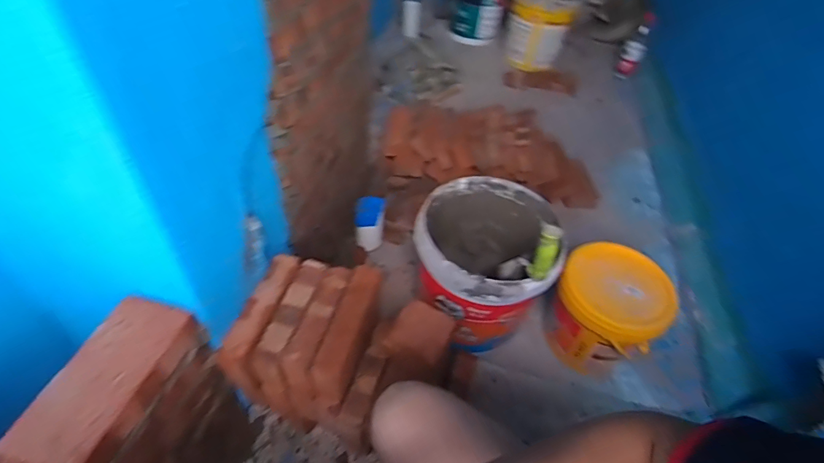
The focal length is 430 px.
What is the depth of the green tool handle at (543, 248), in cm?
80.3
